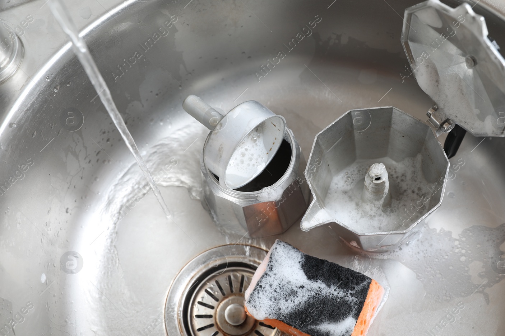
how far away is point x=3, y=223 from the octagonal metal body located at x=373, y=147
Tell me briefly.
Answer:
That's roughly 10.6 inches.
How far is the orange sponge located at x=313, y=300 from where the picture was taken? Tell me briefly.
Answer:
Roughly 16.5 inches.
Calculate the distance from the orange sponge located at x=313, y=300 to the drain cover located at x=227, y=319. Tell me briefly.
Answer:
Estimated: 2.9 inches.
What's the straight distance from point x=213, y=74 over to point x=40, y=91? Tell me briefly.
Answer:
approx 5.5 inches
